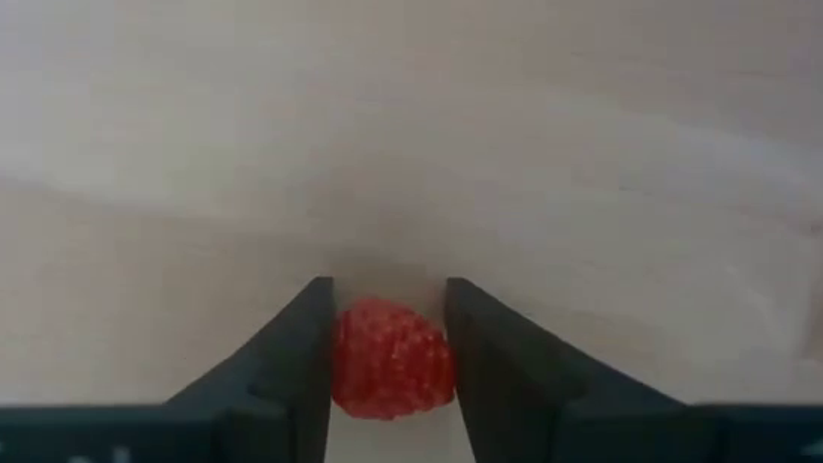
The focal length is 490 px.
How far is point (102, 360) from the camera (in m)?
0.117
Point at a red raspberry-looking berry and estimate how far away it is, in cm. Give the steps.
Position in the image: (391, 360)
Edges: (393, 302), (393, 418)
Span in the image = 418 − 302 = 116 px
Physical span ≈ 2.3 cm
Distance from the camera = focal length × physical span ÷ span in the image = 490 × 2.3 ÷ 116 = 9.7 cm
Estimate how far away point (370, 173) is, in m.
0.117
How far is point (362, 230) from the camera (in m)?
0.117
